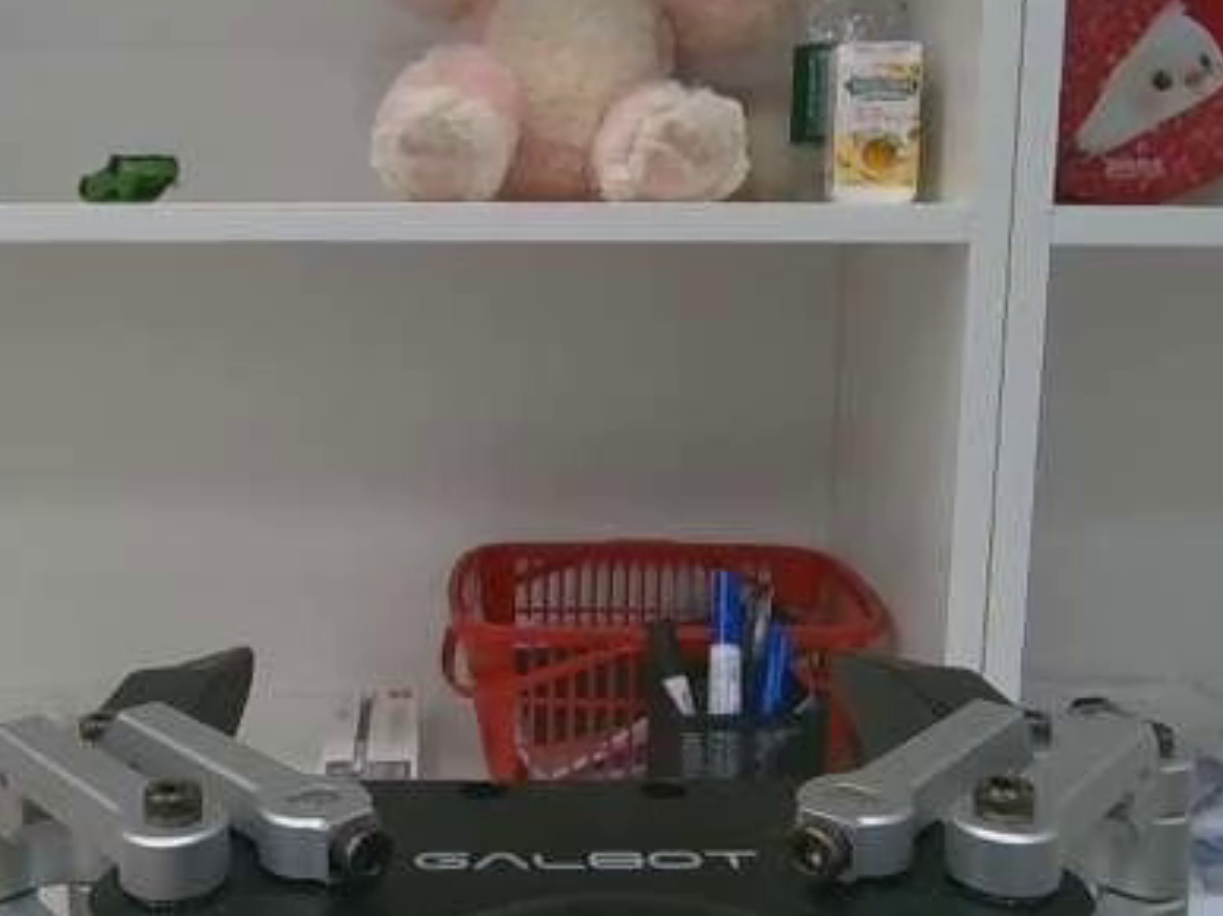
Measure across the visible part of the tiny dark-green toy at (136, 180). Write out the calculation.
Real span ≈ 6.0 cm
Edge pixels: (80, 180), (175, 180)
Span in the image = 175 - 80 = 95 px
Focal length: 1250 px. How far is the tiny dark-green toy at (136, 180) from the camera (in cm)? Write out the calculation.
Depth = focal length * real span / span in the image = 1250 * 6.0 / 95 = 78.9 cm
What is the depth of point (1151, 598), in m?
0.87
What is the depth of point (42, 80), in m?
0.84
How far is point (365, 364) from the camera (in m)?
0.86
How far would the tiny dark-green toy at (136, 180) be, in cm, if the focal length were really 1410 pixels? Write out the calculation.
Depth = focal length * real span / span in the image = 1410 * 6.0 / 95 = 89.1 cm
